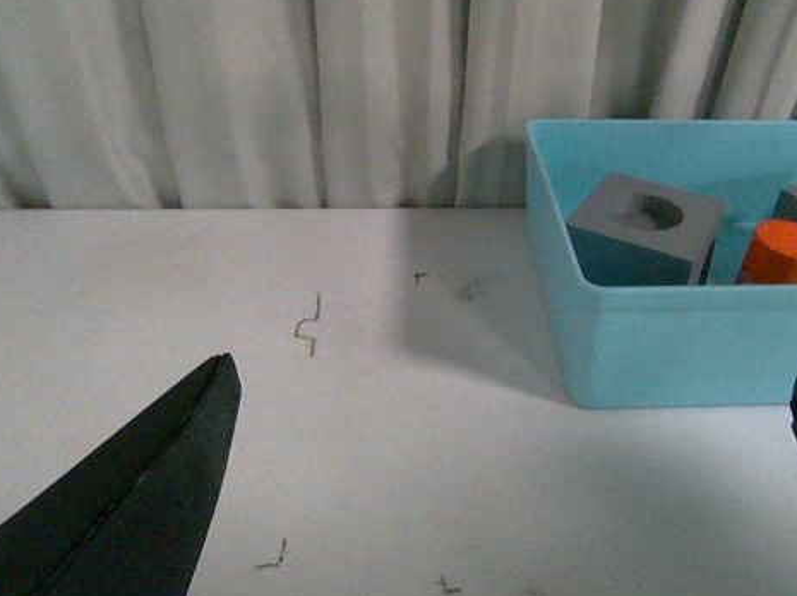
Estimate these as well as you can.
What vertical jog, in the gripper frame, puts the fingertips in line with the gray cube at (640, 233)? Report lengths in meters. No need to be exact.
down by 0.17 meters
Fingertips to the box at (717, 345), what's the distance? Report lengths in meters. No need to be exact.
0.34 meters
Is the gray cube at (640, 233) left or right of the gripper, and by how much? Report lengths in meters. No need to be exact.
right by 0.13 meters
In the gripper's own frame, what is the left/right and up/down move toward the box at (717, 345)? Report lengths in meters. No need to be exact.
right by 0.16 meters, down by 0.20 meters
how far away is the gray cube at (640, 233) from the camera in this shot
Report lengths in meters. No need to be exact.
0.46 meters
